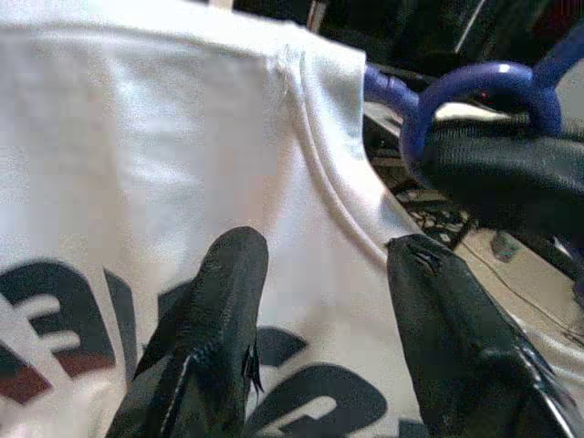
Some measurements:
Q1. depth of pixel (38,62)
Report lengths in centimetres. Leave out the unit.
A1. 11.7

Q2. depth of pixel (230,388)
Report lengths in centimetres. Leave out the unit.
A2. 6.5

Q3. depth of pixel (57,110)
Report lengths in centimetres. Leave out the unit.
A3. 12.5

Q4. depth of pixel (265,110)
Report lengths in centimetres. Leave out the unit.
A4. 12.3

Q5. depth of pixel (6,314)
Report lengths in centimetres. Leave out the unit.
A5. 17.8

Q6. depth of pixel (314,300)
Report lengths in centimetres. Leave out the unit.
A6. 16.2

